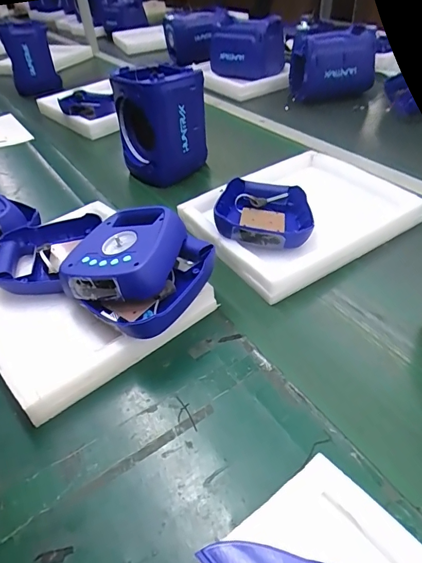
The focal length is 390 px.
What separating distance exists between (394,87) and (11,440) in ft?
4.206

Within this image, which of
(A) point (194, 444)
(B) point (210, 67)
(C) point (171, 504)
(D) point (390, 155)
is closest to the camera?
(C) point (171, 504)

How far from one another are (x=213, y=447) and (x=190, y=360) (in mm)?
121

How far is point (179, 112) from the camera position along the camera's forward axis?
32.49 inches

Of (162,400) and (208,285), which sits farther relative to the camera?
(208,285)

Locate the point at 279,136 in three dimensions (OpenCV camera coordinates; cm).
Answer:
(22.4, -47.4, 128.6)

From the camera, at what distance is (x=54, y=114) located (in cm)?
119.6

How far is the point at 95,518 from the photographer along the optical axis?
38.8cm

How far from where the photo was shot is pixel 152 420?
463 mm

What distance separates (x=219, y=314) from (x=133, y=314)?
0.429ft

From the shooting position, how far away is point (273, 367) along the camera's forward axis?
0.507 metres

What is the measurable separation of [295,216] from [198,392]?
38.7 cm

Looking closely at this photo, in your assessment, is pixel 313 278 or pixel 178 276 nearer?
pixel 178 276

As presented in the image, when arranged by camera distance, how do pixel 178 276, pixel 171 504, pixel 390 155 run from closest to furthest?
pixel 171 504, pixel 178 276, pixel 390 155

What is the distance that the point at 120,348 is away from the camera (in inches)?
19.50

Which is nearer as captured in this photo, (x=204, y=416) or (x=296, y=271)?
(x=204, y=416)

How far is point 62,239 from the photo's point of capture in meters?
0.696

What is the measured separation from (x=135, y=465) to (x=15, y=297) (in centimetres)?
32.8

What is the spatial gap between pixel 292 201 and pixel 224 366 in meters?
0.375

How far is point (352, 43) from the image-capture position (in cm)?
117.9

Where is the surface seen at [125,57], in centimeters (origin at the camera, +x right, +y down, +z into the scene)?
(-46.7, -122.8, 216.2)

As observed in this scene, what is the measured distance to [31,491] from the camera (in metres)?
0.412

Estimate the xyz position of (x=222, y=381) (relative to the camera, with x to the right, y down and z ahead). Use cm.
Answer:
(1.4, 12.5, 49.7)
